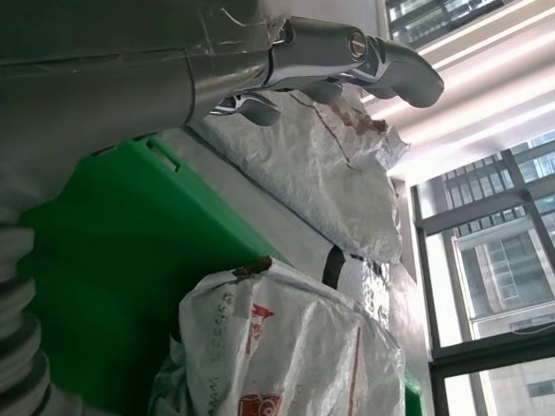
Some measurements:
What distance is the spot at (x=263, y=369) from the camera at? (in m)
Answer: Somewhere near 0.221 meters.
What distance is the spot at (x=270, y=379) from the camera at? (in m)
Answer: Somewhere near 0.219 meters.
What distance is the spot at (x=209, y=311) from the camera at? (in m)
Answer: Somewhere near 0.220 meters.
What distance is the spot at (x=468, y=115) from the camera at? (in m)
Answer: Somewhere near 3.618 meters.
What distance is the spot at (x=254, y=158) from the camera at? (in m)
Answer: Somewhere near 0.382 meters.
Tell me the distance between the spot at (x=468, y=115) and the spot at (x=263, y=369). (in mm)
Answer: My estimate is 3900 millimeters.
